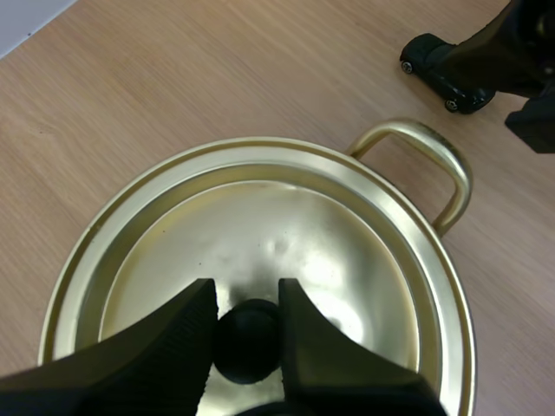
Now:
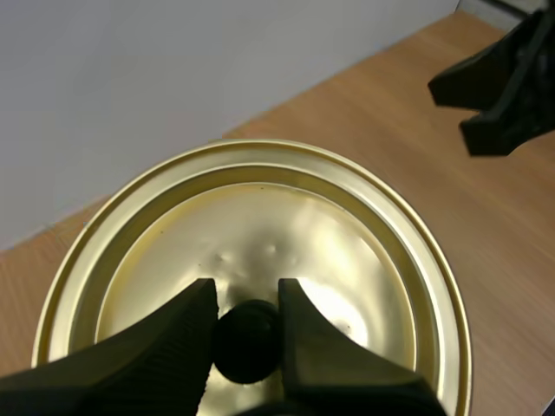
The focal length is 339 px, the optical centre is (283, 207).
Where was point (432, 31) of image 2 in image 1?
out of view
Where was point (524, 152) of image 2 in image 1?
out of view
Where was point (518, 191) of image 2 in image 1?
out of view
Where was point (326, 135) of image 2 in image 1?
out of view
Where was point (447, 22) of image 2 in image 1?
out of view
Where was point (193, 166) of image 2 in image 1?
moved
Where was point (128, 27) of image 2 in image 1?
out of view
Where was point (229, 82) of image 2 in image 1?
out of view
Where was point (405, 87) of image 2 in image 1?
out of view
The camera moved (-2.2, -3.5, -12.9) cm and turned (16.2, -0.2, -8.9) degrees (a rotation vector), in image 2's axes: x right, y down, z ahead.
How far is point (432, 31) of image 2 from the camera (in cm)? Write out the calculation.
Same point in image 1: out of view, so can't triangulate
Estimated depth ≈ 59.2 cm
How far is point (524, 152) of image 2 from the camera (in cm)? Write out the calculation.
Same point in image 1: out of view, so can't triangulate
Estimated depth ≈ 45.1 cm
